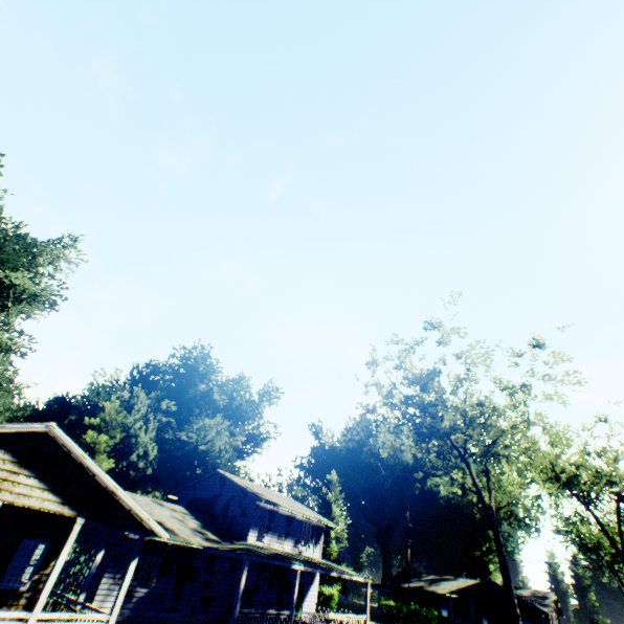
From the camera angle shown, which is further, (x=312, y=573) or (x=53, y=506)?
(x=312, y=573)

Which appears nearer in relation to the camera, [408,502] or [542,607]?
[542,607]

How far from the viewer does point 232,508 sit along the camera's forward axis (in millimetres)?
27601

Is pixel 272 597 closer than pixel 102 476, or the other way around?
pixel 102 476

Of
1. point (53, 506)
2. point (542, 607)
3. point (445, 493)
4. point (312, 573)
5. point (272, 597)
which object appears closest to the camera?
point (53, 506)

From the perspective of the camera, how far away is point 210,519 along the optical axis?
2716 centimetres

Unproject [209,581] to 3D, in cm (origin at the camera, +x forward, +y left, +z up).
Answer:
(2226, 684, -1808)

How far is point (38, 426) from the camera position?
1041 cm

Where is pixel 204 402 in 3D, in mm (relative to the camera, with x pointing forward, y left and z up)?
(46891, 15102, -12832)

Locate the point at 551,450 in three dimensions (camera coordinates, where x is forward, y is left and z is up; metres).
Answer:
(48.41, -34.45, -20.11)

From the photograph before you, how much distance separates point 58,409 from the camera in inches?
1595

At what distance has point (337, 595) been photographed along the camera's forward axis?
45.5m

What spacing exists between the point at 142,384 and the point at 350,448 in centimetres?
4743

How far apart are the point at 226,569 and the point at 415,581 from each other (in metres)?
42.0

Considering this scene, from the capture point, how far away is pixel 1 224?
111 feet

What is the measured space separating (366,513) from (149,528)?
72.3 metres

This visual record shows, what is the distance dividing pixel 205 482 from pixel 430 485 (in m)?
49.6

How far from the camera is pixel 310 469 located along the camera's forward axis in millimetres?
78235

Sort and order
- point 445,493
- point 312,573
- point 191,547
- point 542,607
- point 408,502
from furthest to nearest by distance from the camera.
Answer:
point 408,502 → point 445,493 → point 542,607 → point 312,573 → point 191,547

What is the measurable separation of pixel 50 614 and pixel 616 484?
57.7 metres

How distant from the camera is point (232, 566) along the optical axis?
2355 cm

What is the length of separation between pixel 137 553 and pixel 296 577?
536 inches

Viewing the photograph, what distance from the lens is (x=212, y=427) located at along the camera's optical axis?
38.9m
